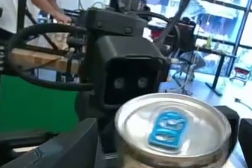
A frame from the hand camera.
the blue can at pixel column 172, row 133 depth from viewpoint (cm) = 11
